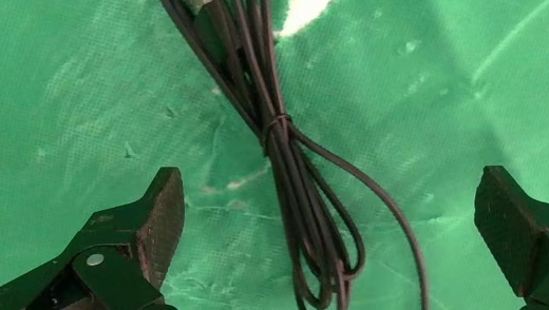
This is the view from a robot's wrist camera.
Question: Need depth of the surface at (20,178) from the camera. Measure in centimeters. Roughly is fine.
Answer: Somewhere near 17 cm.

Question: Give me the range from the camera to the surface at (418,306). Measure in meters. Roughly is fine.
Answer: The camera is 0.18 m from the surface at (418,306).

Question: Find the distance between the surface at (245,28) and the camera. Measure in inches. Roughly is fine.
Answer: That's 6 in.

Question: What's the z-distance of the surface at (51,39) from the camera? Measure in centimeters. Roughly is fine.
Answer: 16 cm, roughly.

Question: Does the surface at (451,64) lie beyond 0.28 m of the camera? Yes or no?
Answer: no

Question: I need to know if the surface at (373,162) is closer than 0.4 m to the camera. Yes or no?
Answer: yes

